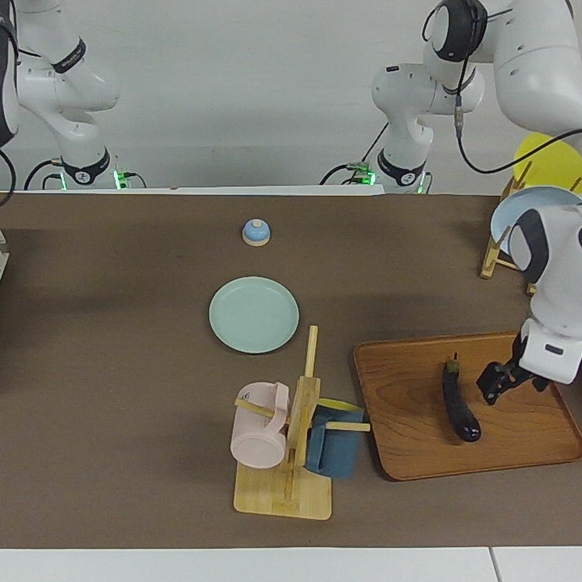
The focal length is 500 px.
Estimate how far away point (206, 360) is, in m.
0.976
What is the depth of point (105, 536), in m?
0.790
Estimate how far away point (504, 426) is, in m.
0.903
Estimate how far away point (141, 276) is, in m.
1.092
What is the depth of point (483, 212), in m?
1.215
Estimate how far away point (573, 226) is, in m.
0.625
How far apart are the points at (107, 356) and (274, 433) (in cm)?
43.4
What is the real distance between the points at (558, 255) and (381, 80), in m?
0.666
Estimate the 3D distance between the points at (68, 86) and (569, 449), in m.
1.216
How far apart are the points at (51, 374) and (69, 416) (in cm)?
9.8
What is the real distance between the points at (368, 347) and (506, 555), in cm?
40.2
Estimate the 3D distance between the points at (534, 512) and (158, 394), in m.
0.674
